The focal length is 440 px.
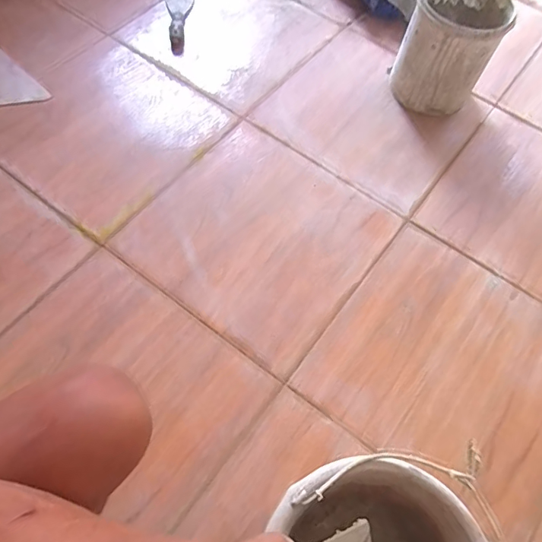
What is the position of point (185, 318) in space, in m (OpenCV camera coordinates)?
(-0.138, 0.077, 0.701)

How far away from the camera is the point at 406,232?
2.653ft

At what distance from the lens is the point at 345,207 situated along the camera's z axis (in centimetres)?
82.3

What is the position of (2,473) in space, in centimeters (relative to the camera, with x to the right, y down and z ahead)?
(-19.0, 14.3, 29.8)

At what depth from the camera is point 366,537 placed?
1.261 feet

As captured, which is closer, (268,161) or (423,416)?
(423,416)

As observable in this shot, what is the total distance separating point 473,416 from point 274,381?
0.30 m

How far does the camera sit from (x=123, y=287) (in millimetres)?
717

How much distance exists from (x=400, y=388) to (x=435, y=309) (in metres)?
0.15

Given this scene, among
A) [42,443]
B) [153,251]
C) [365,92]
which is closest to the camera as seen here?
[42,443]

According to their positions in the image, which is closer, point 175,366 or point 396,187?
point 175,366

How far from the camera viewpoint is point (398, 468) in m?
0.48

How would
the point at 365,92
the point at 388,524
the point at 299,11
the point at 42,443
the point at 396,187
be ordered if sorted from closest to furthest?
the point at 42,443 → the point at 388,524 → the point at 396,187 → the point at 365,92 → the point at 299,11

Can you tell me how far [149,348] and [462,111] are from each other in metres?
0.79

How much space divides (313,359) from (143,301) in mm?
291

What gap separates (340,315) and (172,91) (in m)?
0.58

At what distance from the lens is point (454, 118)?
3.073 ft

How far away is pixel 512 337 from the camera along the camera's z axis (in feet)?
2.39

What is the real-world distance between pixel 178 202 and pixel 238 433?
0.42m

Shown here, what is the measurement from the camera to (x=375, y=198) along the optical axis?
835 mm

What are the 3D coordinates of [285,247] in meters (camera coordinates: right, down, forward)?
(0.025, -0.040, 0.778)

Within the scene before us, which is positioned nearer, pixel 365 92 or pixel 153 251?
pixel 153 251

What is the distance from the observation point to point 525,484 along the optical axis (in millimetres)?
620
